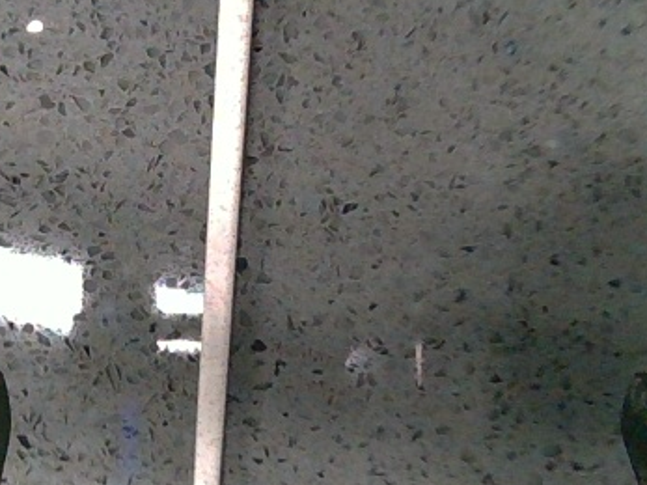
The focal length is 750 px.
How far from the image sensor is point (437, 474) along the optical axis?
16.6cm

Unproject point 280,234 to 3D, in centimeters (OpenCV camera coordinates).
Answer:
(-0.9, -0.2, 15.7)

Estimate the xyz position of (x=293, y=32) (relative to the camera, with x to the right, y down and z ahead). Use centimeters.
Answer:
(-0.6, -4.3, 15.3)

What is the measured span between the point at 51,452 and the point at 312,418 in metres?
0.058

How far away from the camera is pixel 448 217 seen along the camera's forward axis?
0.523 feet

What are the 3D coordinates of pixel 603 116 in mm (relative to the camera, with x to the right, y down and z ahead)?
(57, -26, 159)

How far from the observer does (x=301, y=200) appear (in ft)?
0.515

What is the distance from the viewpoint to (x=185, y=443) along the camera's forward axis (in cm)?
16.2

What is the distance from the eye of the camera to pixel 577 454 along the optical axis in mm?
167

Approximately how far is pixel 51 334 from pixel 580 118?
12.1 cm

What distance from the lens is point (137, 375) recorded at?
15.9 centimetres

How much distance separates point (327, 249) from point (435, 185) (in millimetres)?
26

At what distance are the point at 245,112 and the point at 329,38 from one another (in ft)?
0.076

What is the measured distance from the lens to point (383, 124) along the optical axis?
15.6 centimetres

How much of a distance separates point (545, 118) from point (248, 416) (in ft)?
0.291

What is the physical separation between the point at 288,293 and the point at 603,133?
73 mm

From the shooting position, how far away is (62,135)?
0.152m

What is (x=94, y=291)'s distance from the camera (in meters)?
0.156
